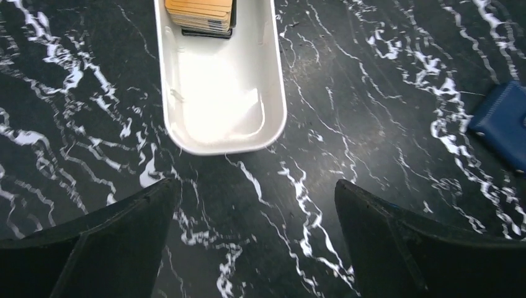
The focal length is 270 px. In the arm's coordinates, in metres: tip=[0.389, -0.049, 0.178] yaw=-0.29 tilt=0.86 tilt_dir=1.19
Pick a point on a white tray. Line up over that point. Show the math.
White tray: at (221, 76)
Where the gripper would land: (241, 164)
Error right in the picture ≈ -0.022 m
Error up in the picture ≈ 0.099 m
Picture right, in the arm's axes = (cos(yaw), sin(yaw)) = (cos(-0.29), sin(-0.29)) = (0.958, -0.286)
Picture up, in the arm's axes = (-sin(yaw), cos(yaw)) = (0.286, 0.958)
Move = error right · picture right + error up · picture up = -0.022 · (0.958, -0.286) + 0.099 · (0.286, 0.958) = (0.007, 0.101) m
New position = tip + move = (0.389, -0.049) + (0.007, 0.101) = (0.396, 0.052) m
Distance to move = √(0.007² + 0.101²) = 0.101 m
Lined up before moving (within 0.02 m)? 0.101 ≥ 0.02, so no
